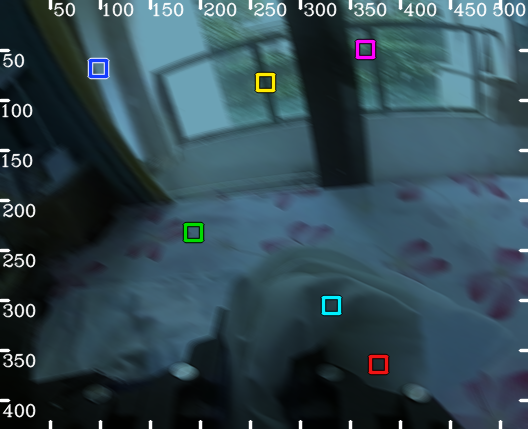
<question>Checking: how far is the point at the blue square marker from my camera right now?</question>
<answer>Approx. 1490mm</answer>
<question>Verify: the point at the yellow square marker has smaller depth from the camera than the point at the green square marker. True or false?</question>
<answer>False</answer>
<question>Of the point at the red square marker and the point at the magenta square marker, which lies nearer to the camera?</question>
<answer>The point at the red square marker</answer>
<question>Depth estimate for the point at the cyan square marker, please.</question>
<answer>Approx. 91mm</answer>
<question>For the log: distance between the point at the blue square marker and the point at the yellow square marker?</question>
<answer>Approx. 1137mm</answer>
